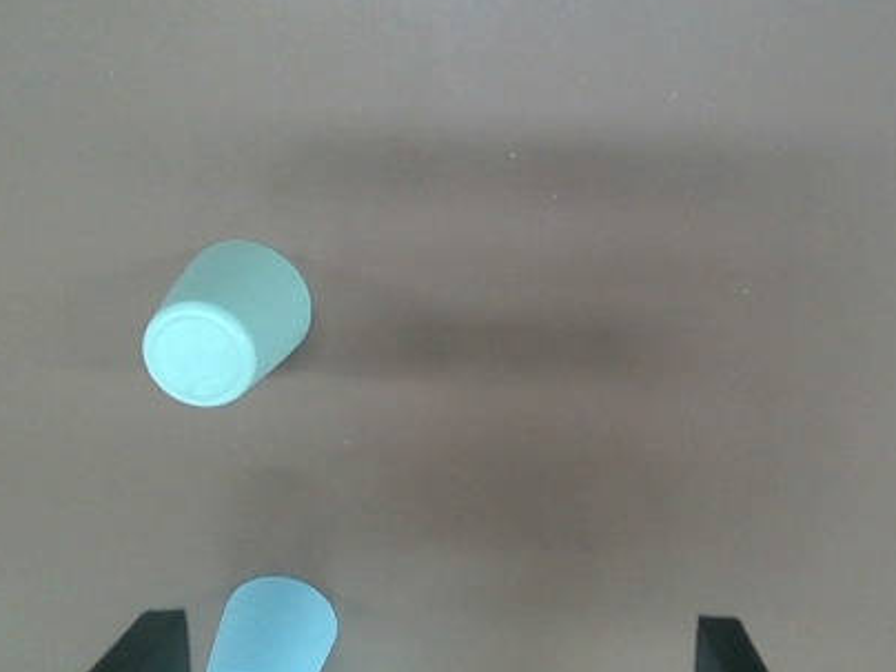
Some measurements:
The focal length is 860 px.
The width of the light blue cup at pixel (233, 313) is 6.8cm.
